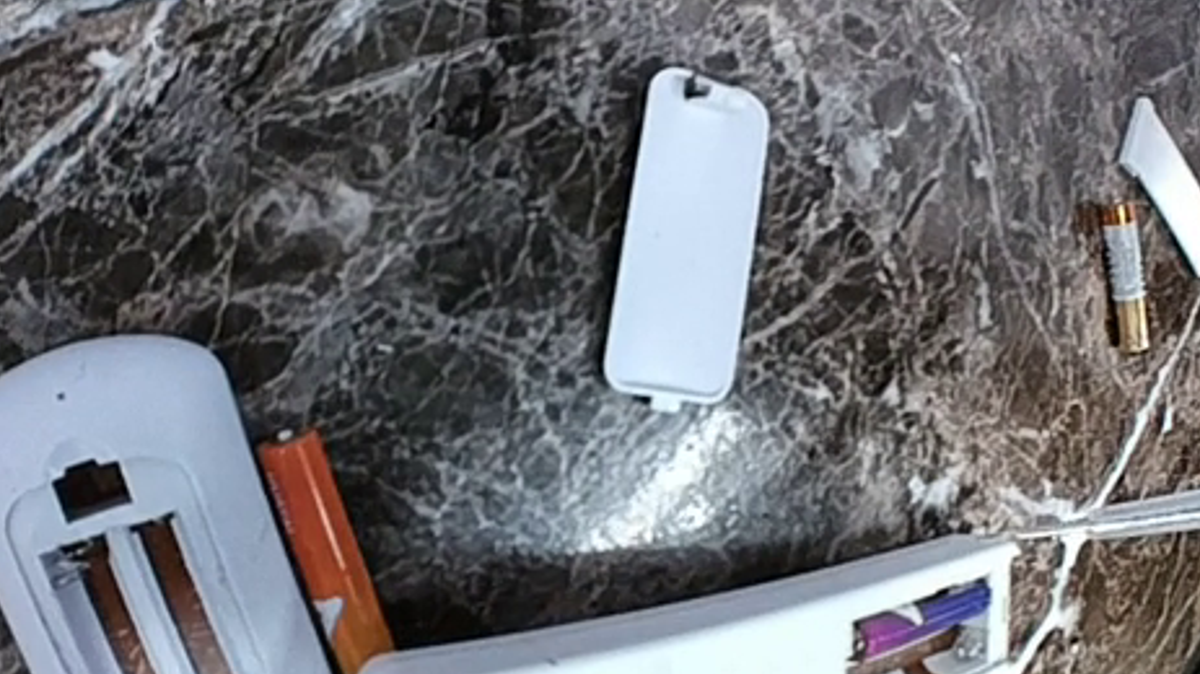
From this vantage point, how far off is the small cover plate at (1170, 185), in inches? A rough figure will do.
Around 9 in.

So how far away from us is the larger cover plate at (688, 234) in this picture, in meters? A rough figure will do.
The depth is 0.16 m.

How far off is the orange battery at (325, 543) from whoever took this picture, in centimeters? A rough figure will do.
13 cm from the camera.

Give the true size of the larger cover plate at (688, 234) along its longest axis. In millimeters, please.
around 62 mm

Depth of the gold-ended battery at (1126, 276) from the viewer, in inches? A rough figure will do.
Approximately 8 in.

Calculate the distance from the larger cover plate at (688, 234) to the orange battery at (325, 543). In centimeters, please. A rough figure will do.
Somewhere around 8 cm.

